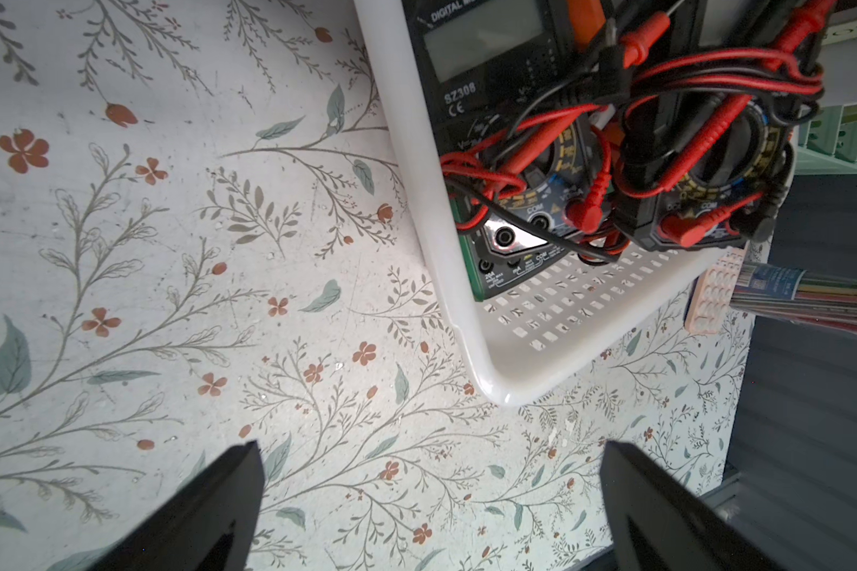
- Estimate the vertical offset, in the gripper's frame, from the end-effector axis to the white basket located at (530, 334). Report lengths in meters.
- down: 0.055m
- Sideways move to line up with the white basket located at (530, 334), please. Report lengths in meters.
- right: 0.065m
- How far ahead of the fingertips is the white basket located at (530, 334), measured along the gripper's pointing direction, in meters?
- around 0.120m
